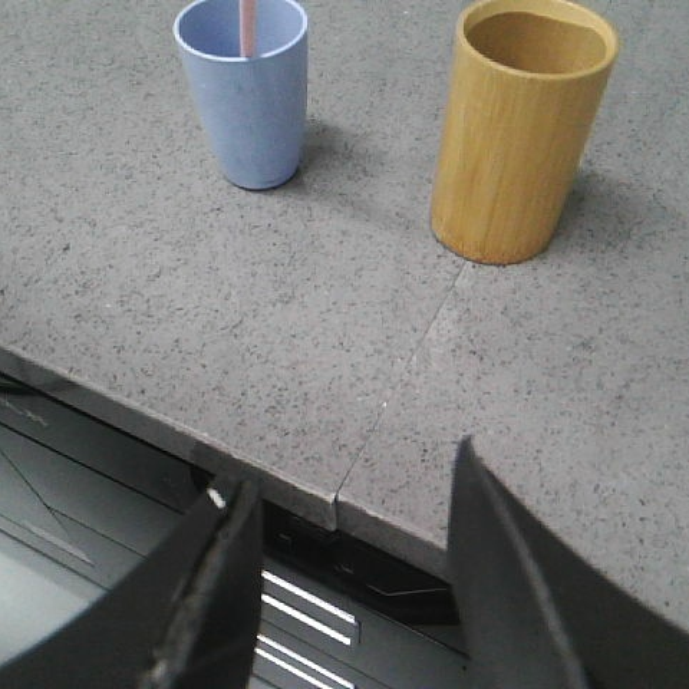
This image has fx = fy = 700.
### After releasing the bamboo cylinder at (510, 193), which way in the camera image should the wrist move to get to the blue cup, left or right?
Left

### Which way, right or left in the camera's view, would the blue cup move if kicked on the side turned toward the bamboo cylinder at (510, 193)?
Left

